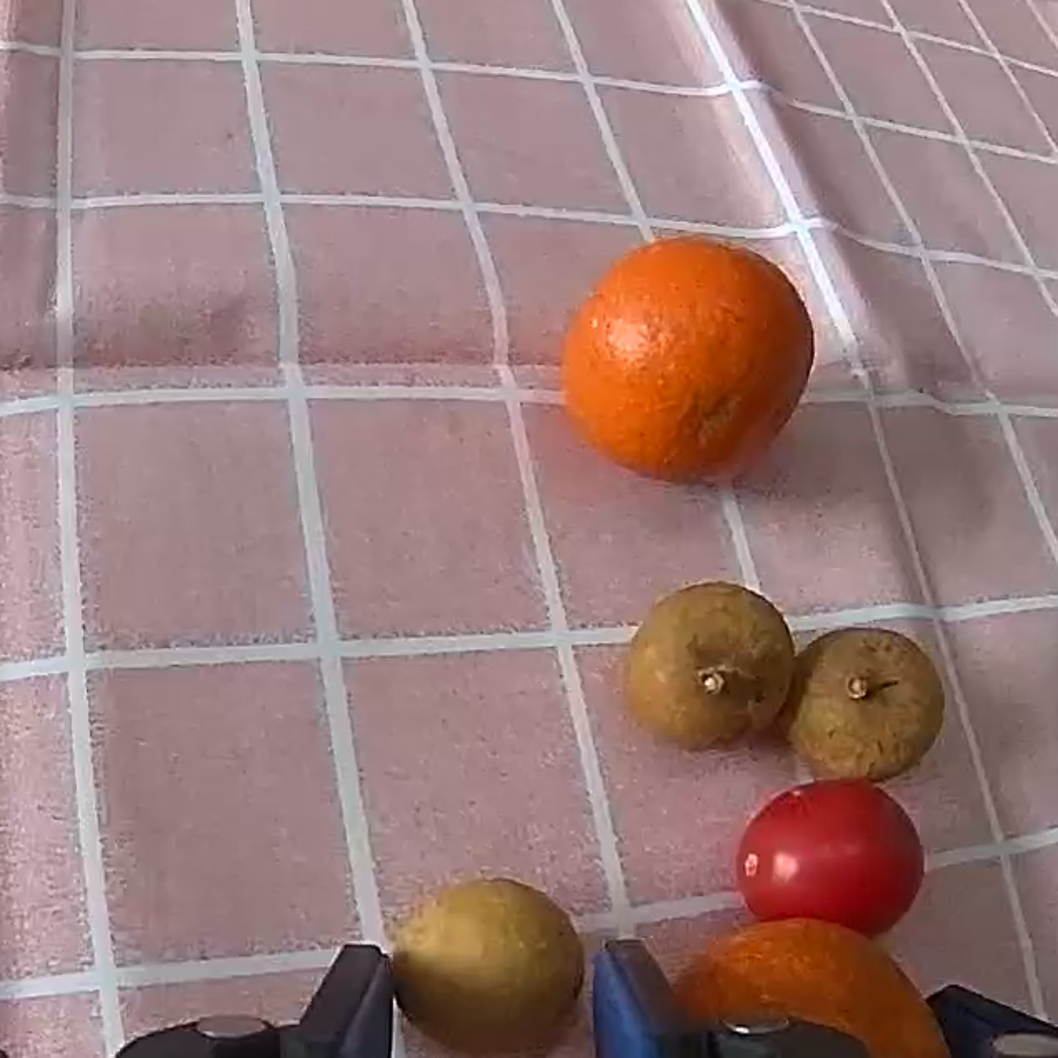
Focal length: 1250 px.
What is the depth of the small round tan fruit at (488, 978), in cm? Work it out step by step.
Actual size ≈ 2.3 cm
Edges: (488, 878), (488, 1057)
Size in the image = 1057 − 878 = 179 px
Depth = focal length × actual size / size in the image = 1250 × 2.3 / 179 = 16.1 cm
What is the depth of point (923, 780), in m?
0.212
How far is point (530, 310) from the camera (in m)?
0.226
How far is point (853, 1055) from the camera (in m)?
0.097
